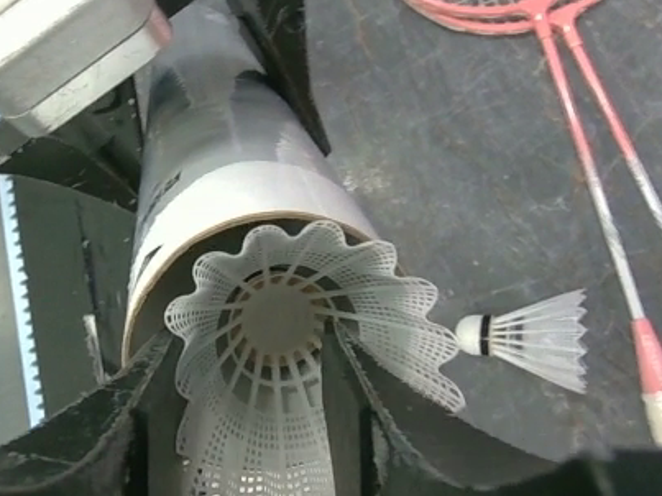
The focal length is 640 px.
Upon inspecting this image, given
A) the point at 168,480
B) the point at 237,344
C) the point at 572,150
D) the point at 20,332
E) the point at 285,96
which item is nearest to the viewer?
the point at 168,480

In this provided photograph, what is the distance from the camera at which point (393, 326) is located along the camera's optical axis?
0.491ft

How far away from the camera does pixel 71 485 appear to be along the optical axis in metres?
0.062

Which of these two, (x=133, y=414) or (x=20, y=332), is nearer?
(x=133, y=414)

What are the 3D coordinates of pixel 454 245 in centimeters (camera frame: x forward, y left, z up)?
(45.4, -8.4, 0.2)

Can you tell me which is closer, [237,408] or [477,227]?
[237,408]

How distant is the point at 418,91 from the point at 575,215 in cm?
13.8

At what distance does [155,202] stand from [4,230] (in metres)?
0.408

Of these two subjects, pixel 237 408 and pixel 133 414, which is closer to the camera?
pixel 133 414

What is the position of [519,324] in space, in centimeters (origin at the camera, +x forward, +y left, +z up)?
(40.7, -11.5, -4.7)

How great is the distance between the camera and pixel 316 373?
158 millimetres

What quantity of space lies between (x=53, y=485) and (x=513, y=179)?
42.8 centimetres

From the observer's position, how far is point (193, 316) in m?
0.132

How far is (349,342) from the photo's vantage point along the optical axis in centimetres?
13.1

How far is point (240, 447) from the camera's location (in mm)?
150

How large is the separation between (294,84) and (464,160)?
241mm

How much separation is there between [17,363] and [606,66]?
1.589ft

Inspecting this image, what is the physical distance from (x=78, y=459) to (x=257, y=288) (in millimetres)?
73

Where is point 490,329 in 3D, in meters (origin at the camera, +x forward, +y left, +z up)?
(0.417, -0.099, -0.051)

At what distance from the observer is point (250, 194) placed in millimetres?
134

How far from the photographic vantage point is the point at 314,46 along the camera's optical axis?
19.15 inches

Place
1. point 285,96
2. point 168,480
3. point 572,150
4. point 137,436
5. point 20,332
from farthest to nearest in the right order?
point 20,332 > point 572,150 > point 285,96 > point 168,480 > point 137,436

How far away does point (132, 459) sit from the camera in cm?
8.2
